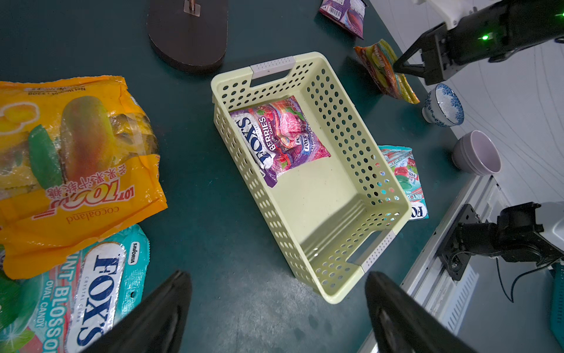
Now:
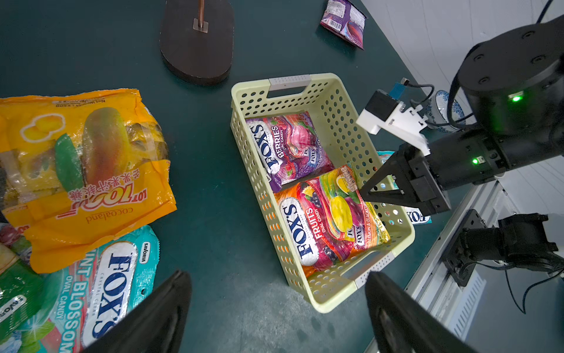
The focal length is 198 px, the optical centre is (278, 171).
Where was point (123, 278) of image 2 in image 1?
[110, 281]
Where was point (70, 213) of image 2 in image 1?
[48, 213]
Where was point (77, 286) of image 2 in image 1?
[58, 291]
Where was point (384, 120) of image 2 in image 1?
moved
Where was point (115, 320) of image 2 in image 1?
[101, 326]
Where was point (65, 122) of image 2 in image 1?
[39, 112]
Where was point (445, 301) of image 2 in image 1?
[440, 295]
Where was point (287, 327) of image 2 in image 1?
[284, 326]
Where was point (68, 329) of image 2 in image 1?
[50, 337]
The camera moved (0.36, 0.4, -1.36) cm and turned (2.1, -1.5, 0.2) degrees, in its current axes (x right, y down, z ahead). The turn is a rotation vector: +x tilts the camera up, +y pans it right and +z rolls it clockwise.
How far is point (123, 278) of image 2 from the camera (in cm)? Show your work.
In image 1: (110, 281)
Lens distortion: small, but non-square pixels can throw off triangulation
Depth ≈ 21.7 cm
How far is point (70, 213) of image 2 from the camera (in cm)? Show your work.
In image 1: (48, 213)
Lens distortion: small
Without the rotation = (48, 213) rotated by (-2.1, 1.5, -0.2) degrees = (58, 220)
Parallax in x = 58 - 70 = -12 px
Pixels from centre = 58 - 278 = -220 px
Depth = (focal length × move right - pixels from centre × move ahead) / parallax = (198 × 0.36 - (-220) × (-1.36)) / (-12) = (71.28 - 299.2) / (-12) = -227.92 / (-12) = 19.0 cm
